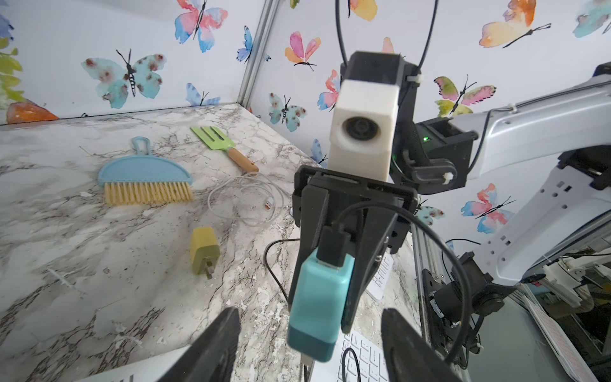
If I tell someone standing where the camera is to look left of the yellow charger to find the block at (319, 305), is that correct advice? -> no
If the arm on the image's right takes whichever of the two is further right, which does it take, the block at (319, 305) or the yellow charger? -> the block
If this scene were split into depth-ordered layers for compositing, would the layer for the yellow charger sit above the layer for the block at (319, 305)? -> no
